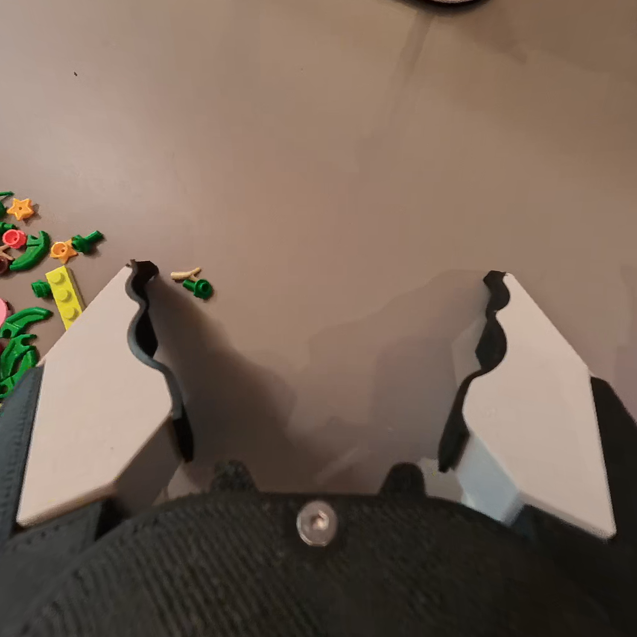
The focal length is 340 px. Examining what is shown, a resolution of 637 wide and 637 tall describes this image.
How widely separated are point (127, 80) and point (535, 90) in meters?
0.192

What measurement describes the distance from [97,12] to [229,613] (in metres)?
0.235

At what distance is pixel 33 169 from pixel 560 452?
0.209 metres

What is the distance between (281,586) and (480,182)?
158 mm

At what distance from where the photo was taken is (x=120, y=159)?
14.7 cm

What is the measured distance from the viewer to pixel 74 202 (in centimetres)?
14.5

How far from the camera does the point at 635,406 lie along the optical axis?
139 millimetres

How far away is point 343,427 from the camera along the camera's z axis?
0.453 ft

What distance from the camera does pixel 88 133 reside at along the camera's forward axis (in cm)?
14.8

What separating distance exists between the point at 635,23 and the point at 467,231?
0.465 feet

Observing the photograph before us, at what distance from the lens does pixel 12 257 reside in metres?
0.142

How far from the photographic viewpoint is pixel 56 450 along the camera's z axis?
0.217 feet

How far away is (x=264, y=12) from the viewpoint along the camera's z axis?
0.154 m

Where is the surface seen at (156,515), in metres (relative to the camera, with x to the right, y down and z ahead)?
(-0.024, 0.028, 0.054)

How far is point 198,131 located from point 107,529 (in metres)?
0.151

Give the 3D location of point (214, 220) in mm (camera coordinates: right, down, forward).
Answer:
(-45, -44, 145)

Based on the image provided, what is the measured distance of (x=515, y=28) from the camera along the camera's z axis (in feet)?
0.504

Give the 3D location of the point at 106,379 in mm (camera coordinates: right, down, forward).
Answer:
(-47, 13, 79)
